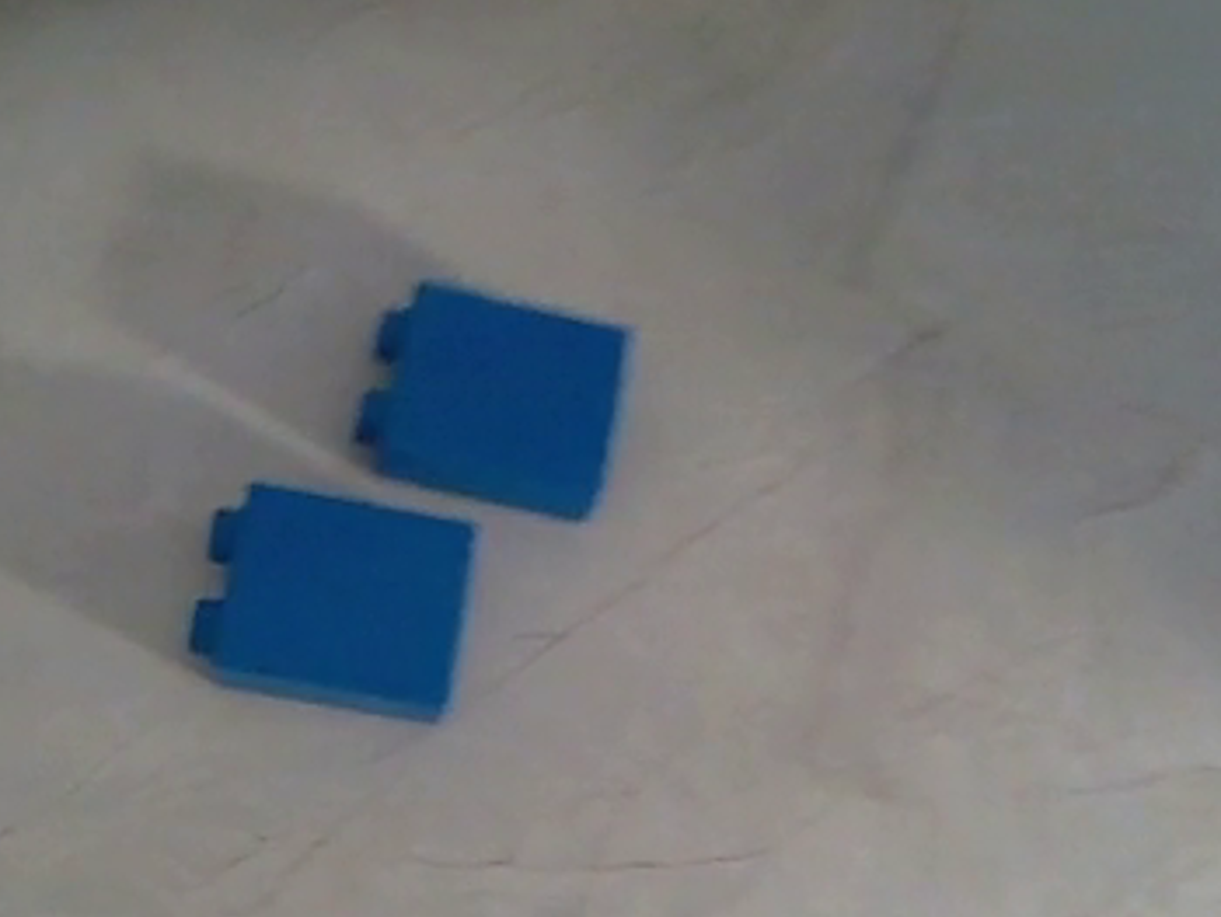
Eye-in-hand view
the blue brick at (340, 608) span across:
3.8cm.
the blue brick at (340, 608) depth (from camera):
21.9cm.
